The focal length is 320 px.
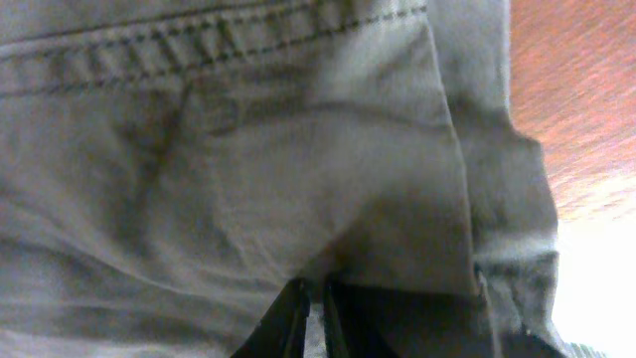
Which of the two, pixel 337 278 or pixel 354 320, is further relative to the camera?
pixel 337 278

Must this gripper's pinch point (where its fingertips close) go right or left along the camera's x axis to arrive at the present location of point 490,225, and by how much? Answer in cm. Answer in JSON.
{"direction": "right", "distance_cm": 4.9}

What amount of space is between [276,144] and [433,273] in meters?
0.059

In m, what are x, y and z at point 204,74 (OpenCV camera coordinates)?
(-0.031, -0.029, 0.090)

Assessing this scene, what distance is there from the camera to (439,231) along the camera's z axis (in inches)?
3.61

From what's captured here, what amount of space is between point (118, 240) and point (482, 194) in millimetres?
118

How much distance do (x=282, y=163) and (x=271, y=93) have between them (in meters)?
0.020

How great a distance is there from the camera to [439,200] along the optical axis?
0.090 meters

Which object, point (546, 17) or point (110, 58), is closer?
point (546, 17)

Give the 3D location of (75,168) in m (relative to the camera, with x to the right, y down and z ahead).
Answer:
(-0.079, -0.003, 0.105)

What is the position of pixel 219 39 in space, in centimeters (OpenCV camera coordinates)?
(-2.6, -3.7, 8.7)

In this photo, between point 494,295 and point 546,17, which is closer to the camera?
point 546,17

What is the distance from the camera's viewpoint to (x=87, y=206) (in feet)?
0.355

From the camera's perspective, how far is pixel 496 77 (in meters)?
0.081

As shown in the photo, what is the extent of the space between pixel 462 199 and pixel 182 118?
0.276 ft

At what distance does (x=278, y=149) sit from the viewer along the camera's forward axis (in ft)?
0.306

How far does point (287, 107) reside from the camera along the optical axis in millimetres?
90

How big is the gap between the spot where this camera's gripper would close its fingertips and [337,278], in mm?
11

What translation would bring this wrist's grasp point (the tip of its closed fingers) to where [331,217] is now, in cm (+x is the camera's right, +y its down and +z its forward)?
(0.5, -2.3, 0.1)

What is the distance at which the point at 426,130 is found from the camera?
86mm

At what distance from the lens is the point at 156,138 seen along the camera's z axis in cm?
10.1

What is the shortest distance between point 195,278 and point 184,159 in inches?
1.65

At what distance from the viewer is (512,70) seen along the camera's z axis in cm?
8.0
